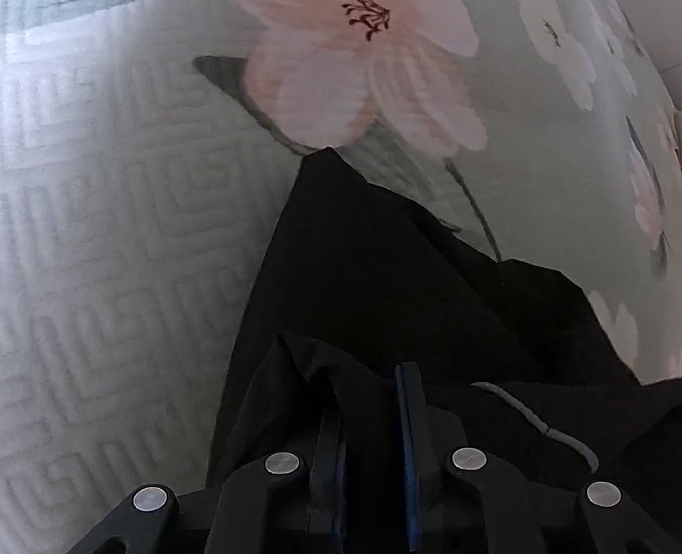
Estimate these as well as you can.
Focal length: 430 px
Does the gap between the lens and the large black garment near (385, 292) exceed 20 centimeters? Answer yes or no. no
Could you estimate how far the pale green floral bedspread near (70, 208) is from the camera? It's 12.2 centimeters away.
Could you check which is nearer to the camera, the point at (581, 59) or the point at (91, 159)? The point at (91, 159), by the look of it.
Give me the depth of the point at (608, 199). Depth: 38.8 centimeters.
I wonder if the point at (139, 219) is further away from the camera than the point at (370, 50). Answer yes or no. no
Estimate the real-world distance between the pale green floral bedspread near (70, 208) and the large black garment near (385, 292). I get 11.5 centimeters.
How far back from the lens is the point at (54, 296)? Roughly 11.6 centimeters.
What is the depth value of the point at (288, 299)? Somewhere near 14.1 centimeters.
